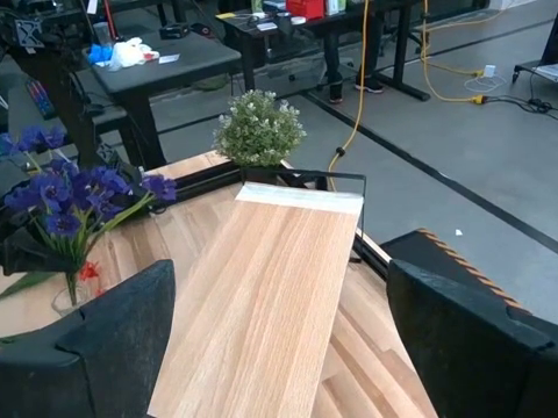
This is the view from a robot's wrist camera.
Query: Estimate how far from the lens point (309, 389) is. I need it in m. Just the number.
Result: 0.352
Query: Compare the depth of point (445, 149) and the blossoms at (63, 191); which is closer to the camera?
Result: blossoms at (63, 191)
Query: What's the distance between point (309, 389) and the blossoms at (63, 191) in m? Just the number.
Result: 0.301
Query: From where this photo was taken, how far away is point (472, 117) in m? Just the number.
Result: 2.824
